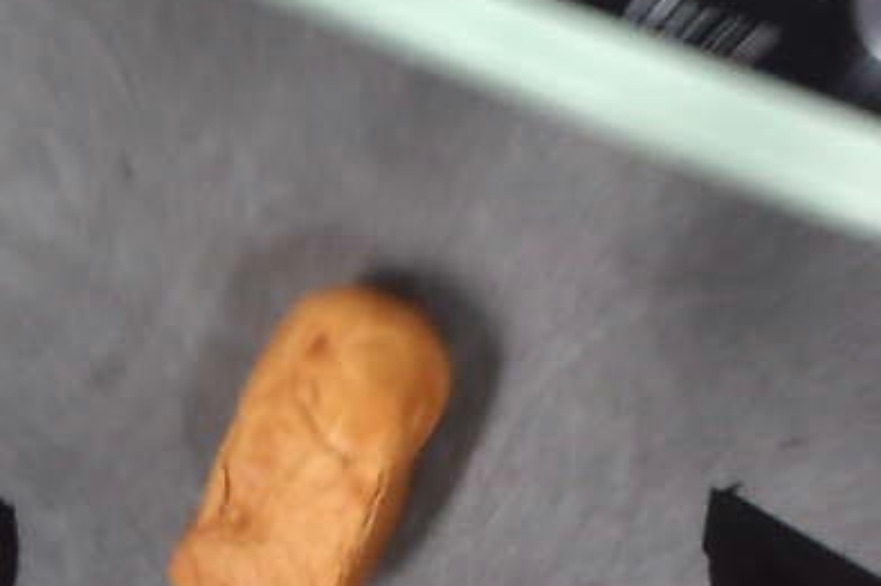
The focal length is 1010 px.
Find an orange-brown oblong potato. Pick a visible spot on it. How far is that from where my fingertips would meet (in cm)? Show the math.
Where the fingertips would meet: at (367, 529), depth ≈ 12.3 cm
Orange-brown oblong potato: at (344, 396), depth ≈ 24.0 cm
Ahead = object depth - fingertip depth = 24.0 - 12.3 = 11.7 cm
Right of the fingertips ≈ -0.5 cm
Down from the fingertips ≈ -0.4 cm
Straight-line distance = √(ahead² + right² + down²) = √(11.7² + (-0.5)² + (-0.4)²) = 11.7 cm
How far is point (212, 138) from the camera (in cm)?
30.2
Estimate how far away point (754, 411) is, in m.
0.26
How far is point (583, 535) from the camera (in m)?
0.27
